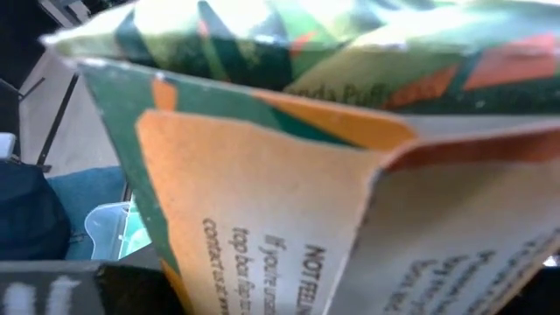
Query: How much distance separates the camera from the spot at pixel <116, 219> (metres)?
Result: 0.390
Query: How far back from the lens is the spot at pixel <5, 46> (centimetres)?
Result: 253.8
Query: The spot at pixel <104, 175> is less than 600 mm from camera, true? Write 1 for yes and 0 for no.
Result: 0
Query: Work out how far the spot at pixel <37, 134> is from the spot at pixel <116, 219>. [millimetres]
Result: 2687
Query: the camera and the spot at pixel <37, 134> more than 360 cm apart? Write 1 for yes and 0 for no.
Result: 0
